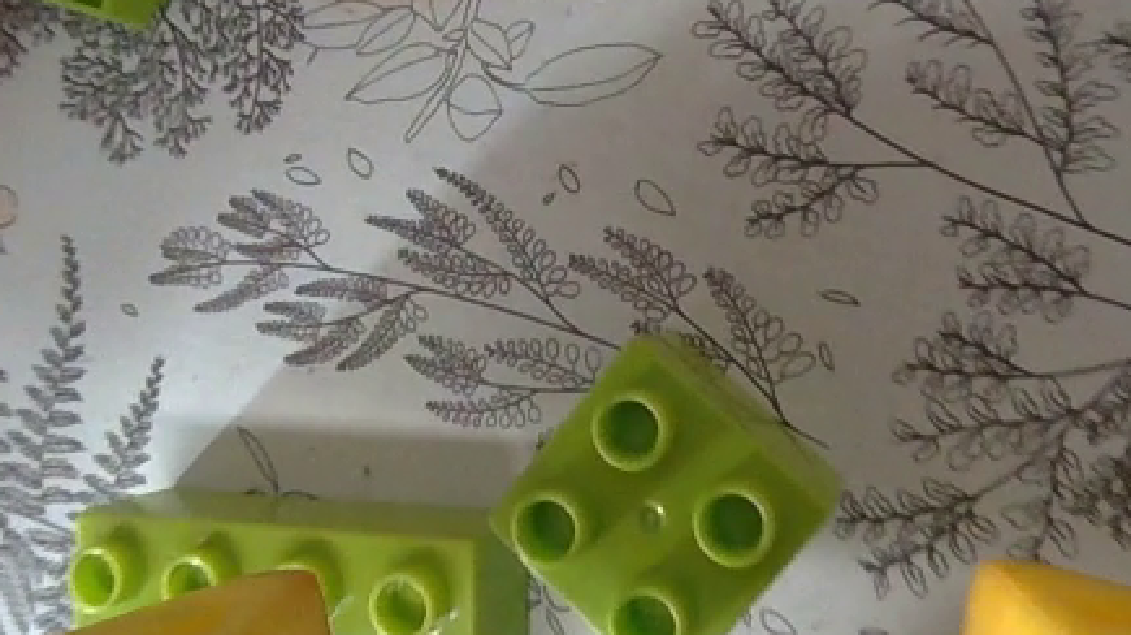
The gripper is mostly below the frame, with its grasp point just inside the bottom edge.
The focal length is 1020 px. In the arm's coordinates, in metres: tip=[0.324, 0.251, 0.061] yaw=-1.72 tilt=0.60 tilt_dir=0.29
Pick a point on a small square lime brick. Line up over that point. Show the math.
Small square lime brick: at (661, 511)
Where the gripper would land: (706, 558)
Error right in the image ≈ -0.006 m
Error up in the image ≈ 0.004 m
Image right, in the arm's axes = (cos(yaw), sin(yaw)) = (cos(-1.72), sin(-1.72)) = (-0.149, -0.989)
Image up, in the arm's axes = (-sin(yaw), cos(yaw)) = (0.989, -0.149)
Move = error right * image right + error up * image up = -0.006 * (-0.149, -0.989) + 0.004 * (0.989, -0.149) = (0.005, 0.005) m
Target = tip + move = (0.324, 0.251) + (0.005, 0.005) = (0.329, 0.256) m
Distance to move = sqrt(0.005^2 + 0.005^2) = 0.007 m
Lined up already (within 0.02 m)? 0.007 < 0.02, so yes
